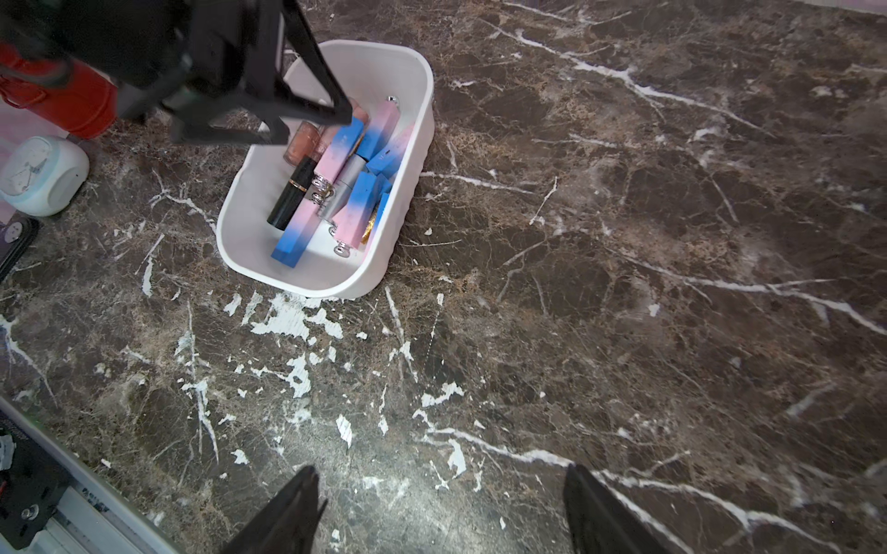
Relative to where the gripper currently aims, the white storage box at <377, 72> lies 7.2cm to the left and 12.4cm up.
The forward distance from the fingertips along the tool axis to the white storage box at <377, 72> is 33.6cm.
